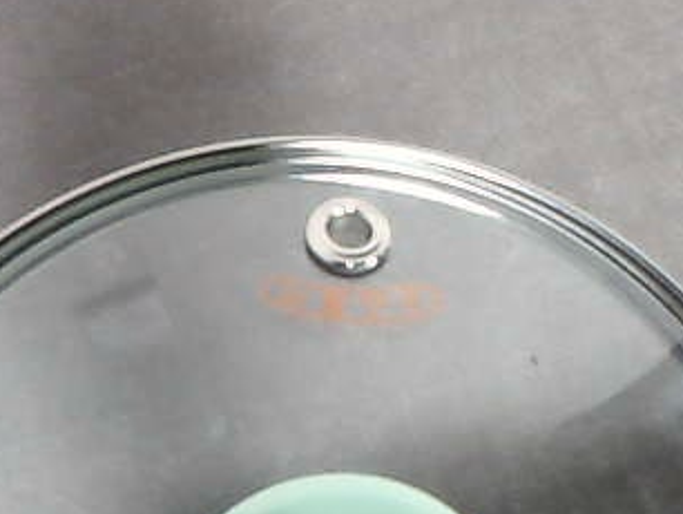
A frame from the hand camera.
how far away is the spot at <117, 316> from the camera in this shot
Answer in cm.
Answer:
Roughly 16.6 centimeters.
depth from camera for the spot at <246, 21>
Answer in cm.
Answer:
Roughly 41.6 centimeters.
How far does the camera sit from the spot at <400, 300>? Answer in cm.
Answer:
Roughly 17.5 centimeters.
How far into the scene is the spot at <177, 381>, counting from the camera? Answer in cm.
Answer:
Roughly 35.1 centimeters.
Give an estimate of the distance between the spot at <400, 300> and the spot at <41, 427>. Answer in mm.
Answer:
Roughly 212 millimeters.
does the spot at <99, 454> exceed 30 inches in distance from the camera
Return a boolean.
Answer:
False
